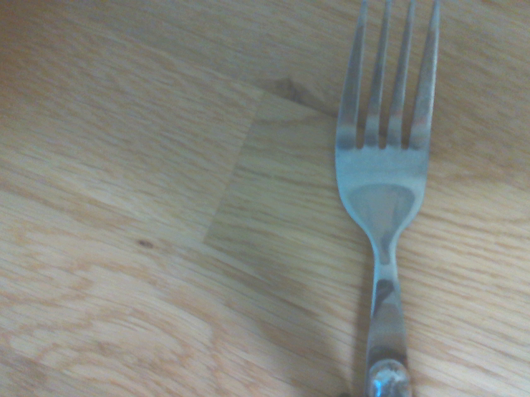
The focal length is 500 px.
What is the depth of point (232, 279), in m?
0.147
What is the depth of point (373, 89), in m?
0.150
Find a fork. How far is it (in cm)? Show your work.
Location: (382, 181)
Edges: (340, 193), (422, 199)
Size in the image = sqrt((422 - 340)**2 + (199 - 193)**2) = 82 px
Physical size ~ 2.4 cm
Depth = focal length * physical size / size in the image = 500 * 2.4 / 82 = 14.6 cm
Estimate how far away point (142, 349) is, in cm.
14.6
